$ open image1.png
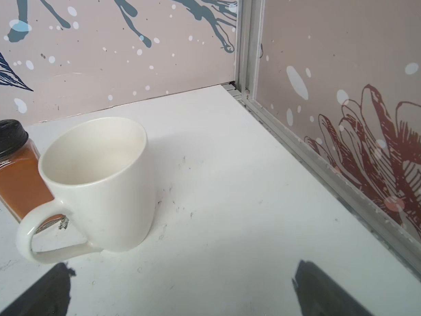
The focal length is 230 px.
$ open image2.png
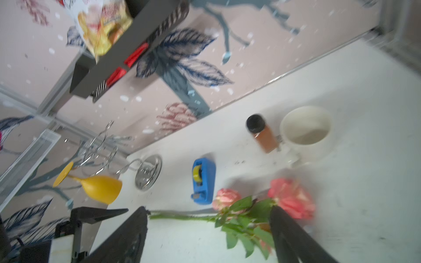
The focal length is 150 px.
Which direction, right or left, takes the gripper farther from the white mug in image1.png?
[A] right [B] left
[A]
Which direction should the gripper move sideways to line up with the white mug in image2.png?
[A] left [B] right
[B]
